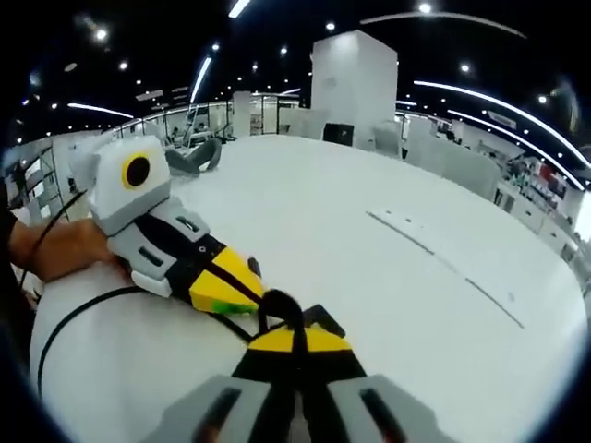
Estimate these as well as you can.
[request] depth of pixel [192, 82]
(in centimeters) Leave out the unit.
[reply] 357.5
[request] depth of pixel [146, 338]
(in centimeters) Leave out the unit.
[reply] 10.4
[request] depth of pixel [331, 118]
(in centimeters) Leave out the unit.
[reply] 252.2
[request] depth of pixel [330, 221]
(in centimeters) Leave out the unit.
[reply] 26.4
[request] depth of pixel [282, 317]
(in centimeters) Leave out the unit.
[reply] 13.5
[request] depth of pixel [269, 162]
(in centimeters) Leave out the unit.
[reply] 55.8
